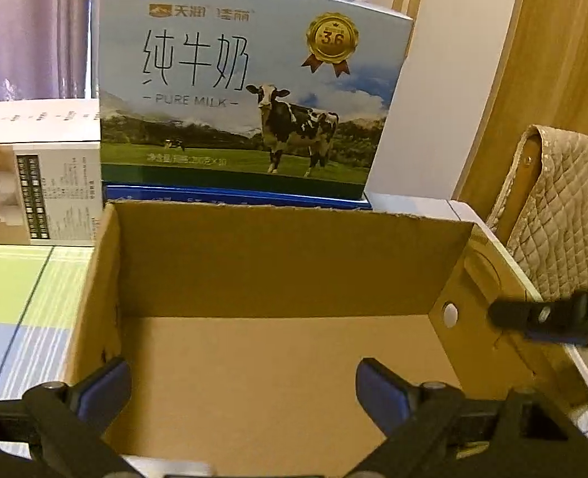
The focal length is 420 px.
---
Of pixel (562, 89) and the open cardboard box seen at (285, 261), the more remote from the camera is pixel (562, 89).
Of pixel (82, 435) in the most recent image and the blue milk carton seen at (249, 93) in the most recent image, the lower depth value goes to pixel (82, 435) in the most recent image.
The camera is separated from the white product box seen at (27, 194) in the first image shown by 37.0 cm.
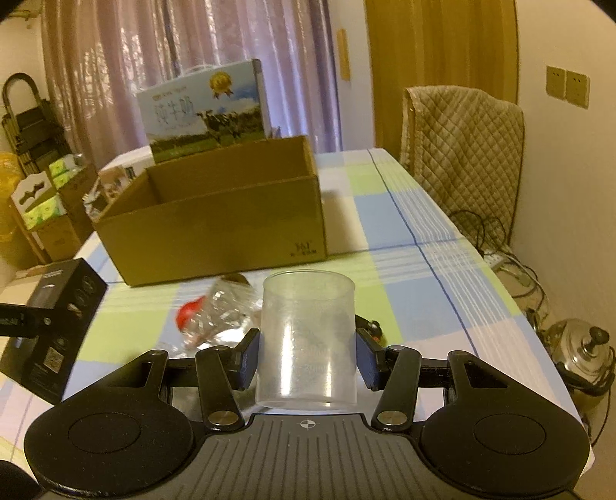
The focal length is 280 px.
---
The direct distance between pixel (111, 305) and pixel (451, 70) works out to 97.8 cm.
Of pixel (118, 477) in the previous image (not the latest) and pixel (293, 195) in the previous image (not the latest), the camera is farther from pixel (293, 195) in the previous image (not the latest).
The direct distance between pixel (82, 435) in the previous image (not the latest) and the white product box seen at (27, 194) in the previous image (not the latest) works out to 39.5 cm.
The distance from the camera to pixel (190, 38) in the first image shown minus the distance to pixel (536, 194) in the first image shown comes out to -33.8 cm.
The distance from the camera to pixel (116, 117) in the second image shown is 132.0 cm.
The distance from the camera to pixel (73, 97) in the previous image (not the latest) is 123.5 cm.
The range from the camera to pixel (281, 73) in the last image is 126.9 cm.
